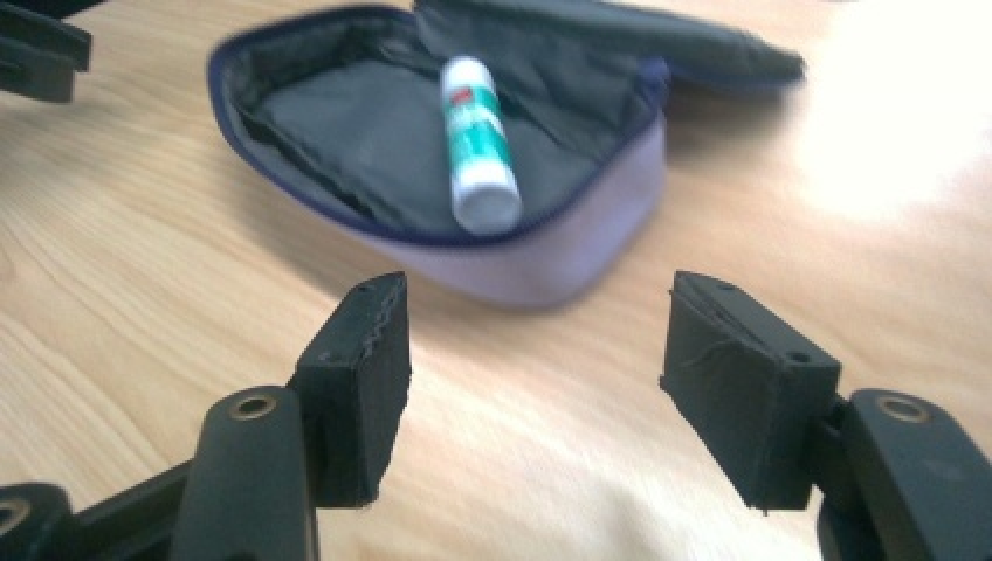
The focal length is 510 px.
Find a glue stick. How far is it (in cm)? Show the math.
Position in the image: (487, 206)
Endpoints: (451, 147), (507, 142)
Apparent size = √((507 − 451)² + (147 − 142)²) = 56 px
Real size ≈ 2.2 cm
Depth = focal length × real size ÷ apparent size = 510 × 2.2 ÷ 56 = 20.0 cm
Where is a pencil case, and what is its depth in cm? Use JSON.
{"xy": [326, 99], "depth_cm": 27.3}
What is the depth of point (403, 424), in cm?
15.7
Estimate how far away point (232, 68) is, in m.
0.250
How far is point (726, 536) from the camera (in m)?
0.129
